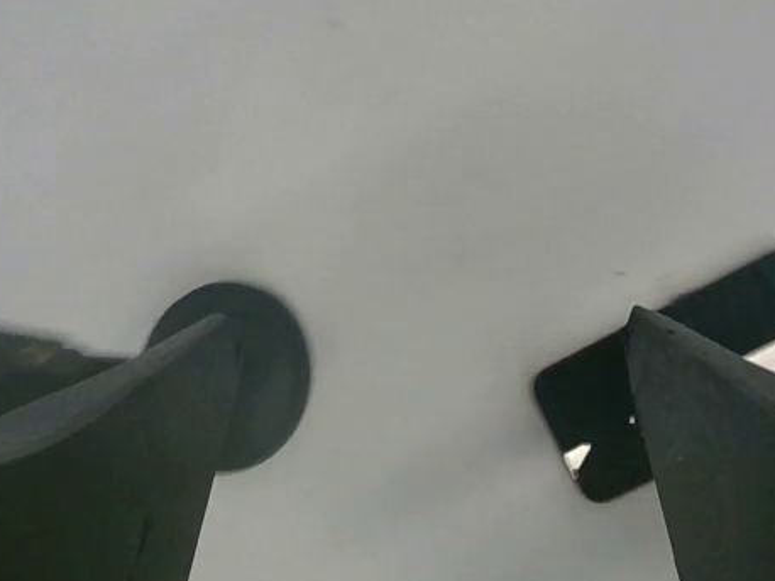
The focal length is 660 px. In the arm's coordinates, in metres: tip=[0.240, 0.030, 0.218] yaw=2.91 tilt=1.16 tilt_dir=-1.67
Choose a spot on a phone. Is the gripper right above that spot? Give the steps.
Phone: at (748, 310)
Spot straight below the gripper: (551, 380)
Gap right in the picture ≈ 0.096 m
Gap up in the picture ≈ 0.031 m
Picture right, in the arm's axes = (cos(yaw), sin(yaw)) = (cos(2.91), sin(2.91)) = (-0.973, 0.230)
Picture up, in the arm's axes = (-sin(yaw), cos(yaw)) = (-0.230, -0.973)
Move = gap right * picture right + gap up * picture up = 0.096 * (-0.973, 0.230) + 0.031 * (-0.230, -0.973) = (-0.101, -0.008) m
Target = tip + move = (0.240, 0.030) + (-0.101, -0.008) = (0.139, 0.022) m
Distance to move = sqrt((-0.101)^2 + (-0.008)^2) = 0.101 m
Lined up (within 0.02 m)? 0.101 >= 0.02, so no
